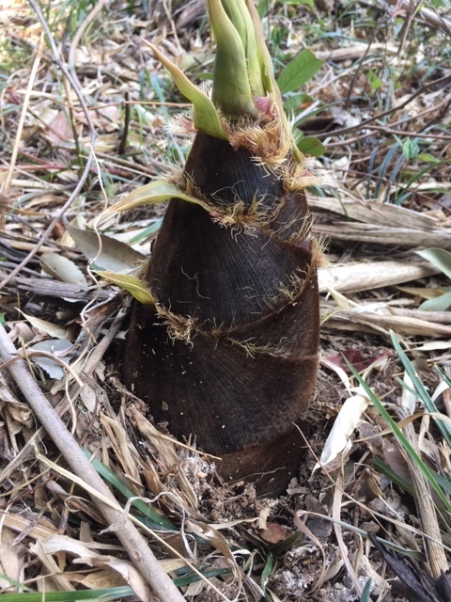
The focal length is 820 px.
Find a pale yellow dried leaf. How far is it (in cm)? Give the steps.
Location: (371, 275)
Endpoints: (318, 279), (437, 269)
Span in pixels = √((437 − 318)² + (279 − 269)²) = 119 px
Physical span ≈ 9.4 cm
Distance from the camera = focal length × physical span ÷ span in pixels = 820 × 9.4 ÷ 119 = 64.8 cm
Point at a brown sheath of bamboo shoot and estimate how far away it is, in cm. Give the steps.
Location: (232, 315)
Endpoints: (224, 140), (232, 479)
Span in pixels = √((232 − 224)² + (479 − 140)²) = 339 px
Physical span ≈ 17.9 cm
Distance from the camera = focal length × physical span ÷ span in pixels = 820 × 17.9 ÷ 339 = 43.3 cm
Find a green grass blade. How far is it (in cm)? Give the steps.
Location: (129, 494)
Endpoints: (82, 448), (178, 530)
Span in pixels = √((178 − 82)² + (530 − 448)²) = 126 px
Physical span ≈ 6.7 cm
Distance from the camera = focal length × physical span ÷ span in pixels = 820 × 6.7 ÷ 126 = 43.6 cm
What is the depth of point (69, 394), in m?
0.465
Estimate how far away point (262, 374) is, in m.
0.445
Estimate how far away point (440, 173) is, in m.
0.807
